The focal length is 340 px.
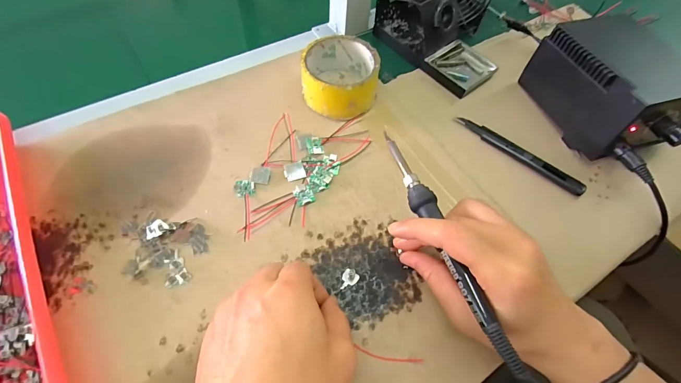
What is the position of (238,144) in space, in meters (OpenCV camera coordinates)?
(-0.110, -0.051, 0.360)

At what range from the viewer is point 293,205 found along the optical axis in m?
0.326

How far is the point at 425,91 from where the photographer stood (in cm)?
41.8

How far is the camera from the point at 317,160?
13.84 inches

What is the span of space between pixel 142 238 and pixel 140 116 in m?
0.149

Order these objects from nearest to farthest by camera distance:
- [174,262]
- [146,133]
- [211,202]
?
[174,262], [211,202], [146,133]

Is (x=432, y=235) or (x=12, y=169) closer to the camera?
(x=432, y=235)

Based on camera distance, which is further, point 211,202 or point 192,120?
point 192,120

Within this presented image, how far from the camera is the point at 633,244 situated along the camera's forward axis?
1.076 feet

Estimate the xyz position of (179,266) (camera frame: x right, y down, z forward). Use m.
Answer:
(-0.139, 0.065, 0.289)

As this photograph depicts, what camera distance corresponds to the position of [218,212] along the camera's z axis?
12.50 inches

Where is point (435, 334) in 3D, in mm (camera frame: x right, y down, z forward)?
(78, 117, 274)

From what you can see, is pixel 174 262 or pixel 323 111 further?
pixel 323 111

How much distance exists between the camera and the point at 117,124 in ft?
1.181

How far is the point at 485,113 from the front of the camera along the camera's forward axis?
1.331 ft

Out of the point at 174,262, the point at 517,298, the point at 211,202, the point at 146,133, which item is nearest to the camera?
the point at 517,298

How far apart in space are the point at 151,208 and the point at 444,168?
295 mm

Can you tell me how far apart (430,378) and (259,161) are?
24.9 cm

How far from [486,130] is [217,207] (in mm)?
304

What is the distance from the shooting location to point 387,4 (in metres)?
0.448

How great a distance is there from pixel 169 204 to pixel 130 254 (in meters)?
0.056

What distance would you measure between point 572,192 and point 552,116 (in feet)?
0.352

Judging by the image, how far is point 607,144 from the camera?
13.54 inches
